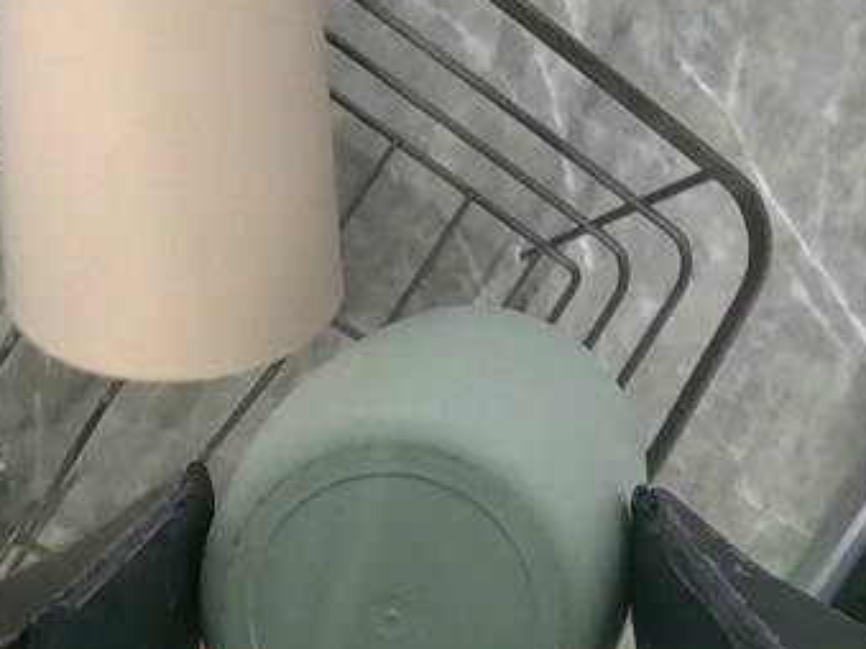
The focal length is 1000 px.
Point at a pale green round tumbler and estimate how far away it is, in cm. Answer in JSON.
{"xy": [417, 588], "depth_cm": 12.6}
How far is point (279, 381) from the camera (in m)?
0.344
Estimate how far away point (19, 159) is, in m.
0.222
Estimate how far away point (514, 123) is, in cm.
36.3
